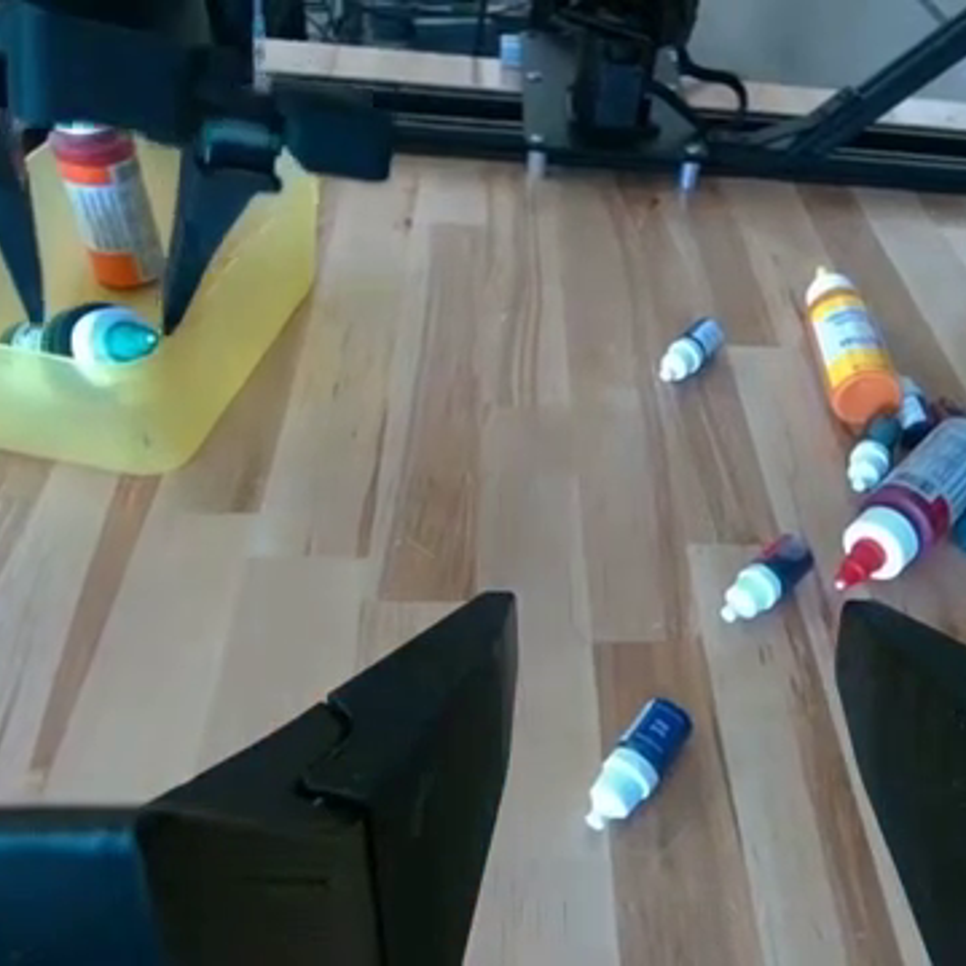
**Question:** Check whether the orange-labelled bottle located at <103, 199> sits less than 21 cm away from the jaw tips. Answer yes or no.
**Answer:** No.

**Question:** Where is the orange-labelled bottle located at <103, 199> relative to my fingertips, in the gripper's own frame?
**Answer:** Left by 25.5 cm, then up by 4.5 cm, then forward by 33.6 cm.

